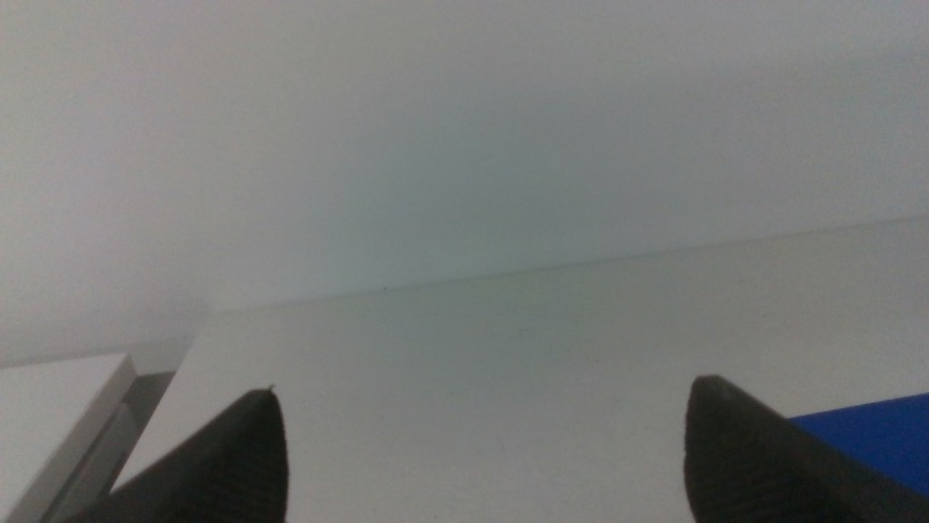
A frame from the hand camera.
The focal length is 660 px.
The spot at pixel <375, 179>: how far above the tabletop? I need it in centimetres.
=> It's 11.3 cm up.
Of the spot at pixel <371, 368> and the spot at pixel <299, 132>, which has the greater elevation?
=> The spot at pixel <299, 132> is higher.
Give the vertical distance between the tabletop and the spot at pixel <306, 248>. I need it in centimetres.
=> It's 5.4 cm up.
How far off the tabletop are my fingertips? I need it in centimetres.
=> The tips are 20.5 cm up.
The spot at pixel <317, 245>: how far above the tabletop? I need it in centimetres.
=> Its height is 5.6 cm.
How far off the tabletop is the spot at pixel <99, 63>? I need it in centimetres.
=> Its height is 24.4 cm.
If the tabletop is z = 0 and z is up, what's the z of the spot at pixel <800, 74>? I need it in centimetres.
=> It's 15.8 cm up.
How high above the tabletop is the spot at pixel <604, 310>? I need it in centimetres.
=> Its height is 0.0 cm.
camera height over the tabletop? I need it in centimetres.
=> The camera is at 28.0 cm.
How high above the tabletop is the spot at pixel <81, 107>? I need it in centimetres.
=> It's 21.1 cm up.
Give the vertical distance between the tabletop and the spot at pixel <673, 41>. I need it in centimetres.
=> It's 20.2 cm up.
